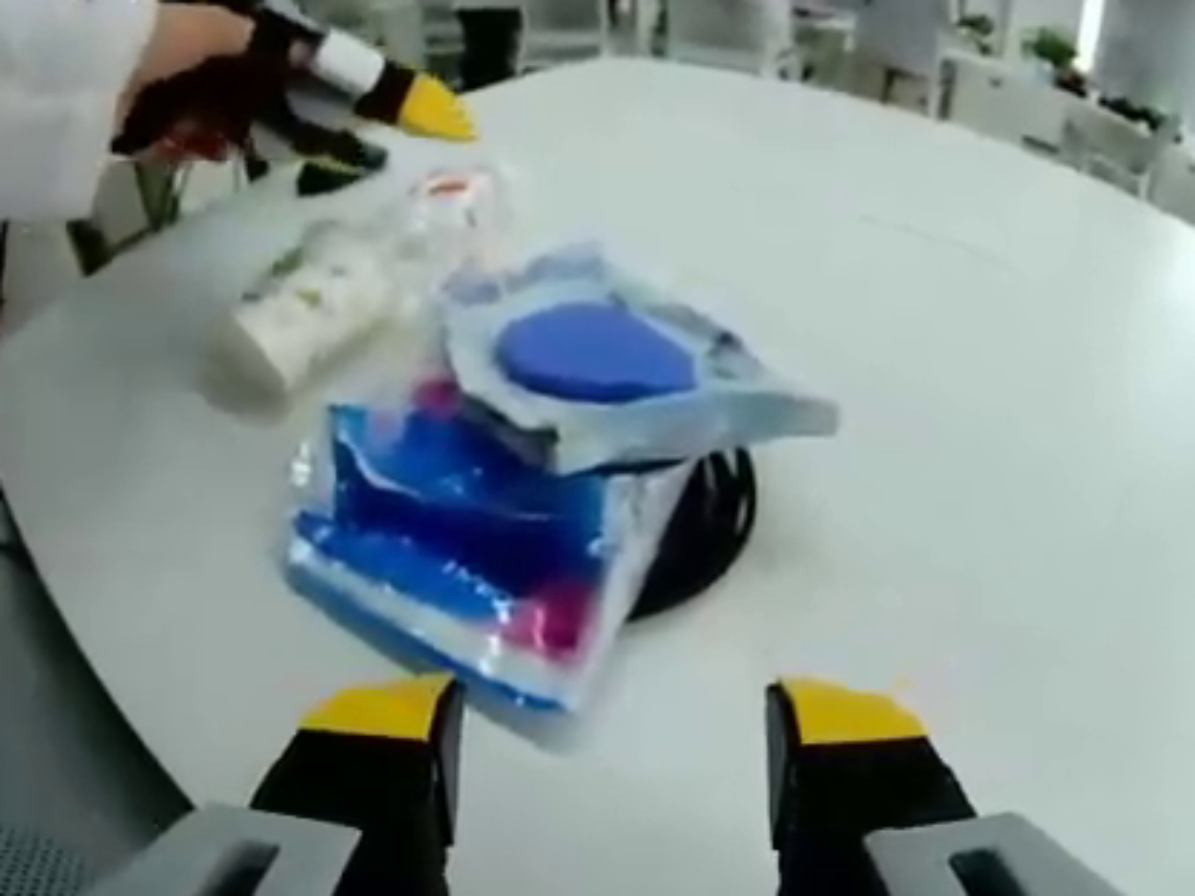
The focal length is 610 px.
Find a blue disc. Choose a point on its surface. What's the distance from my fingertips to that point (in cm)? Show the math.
Where the fingertips would meet: at (653, 643), depth ≈ 12.8 cm
Blue disc: at (587, 351), depth ≈ 25.5 cm
Ahead = object depth - fingertip depth = 25.5 - 12.8 = 12.7 cm
Right of the fingertips ≈ -1.8 cm
Down from the fingertips ≈ -7.4 cm
Total distance = √(ahead² + right² + down²) = √(12.7² + (-1.8)² + (-7.4)²) = 14.8 cm
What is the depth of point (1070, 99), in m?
2.169
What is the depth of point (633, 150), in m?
0.578
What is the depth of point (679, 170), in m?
0.532
